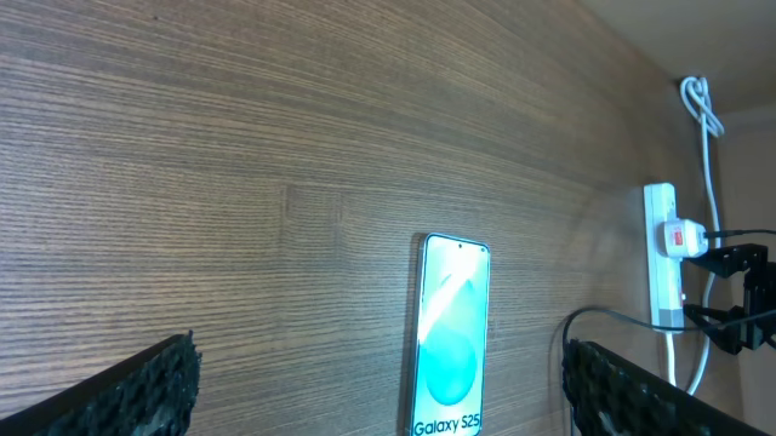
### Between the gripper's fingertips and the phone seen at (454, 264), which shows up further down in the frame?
the gripper's fingertips

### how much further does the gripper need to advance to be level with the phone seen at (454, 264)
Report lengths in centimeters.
17.7 centimeters

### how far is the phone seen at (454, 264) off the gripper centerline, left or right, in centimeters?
4.9 centimeters right

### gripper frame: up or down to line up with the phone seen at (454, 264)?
down

